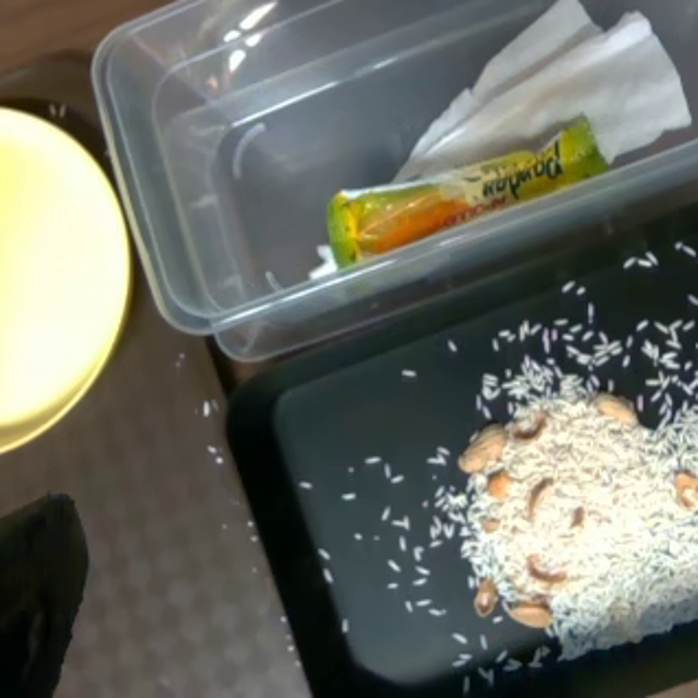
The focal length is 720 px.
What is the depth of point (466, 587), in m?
0.337
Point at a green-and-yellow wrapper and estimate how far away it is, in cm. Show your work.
Location: (385, 216)
Endpoints: (329, 233), (596, 144)
Size in pixels = √((596 - 329)² + (233 - 144)²) = 281 px
Actual size ≈ 13.2 cm
Depth = focal length · actual size / size in pixels = 720 · 13.2 / 281 = 33.8 cm
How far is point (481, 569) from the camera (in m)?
0.337
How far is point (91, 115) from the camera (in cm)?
39.1
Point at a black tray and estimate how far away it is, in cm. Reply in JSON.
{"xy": [332, 411], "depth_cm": 35.6}
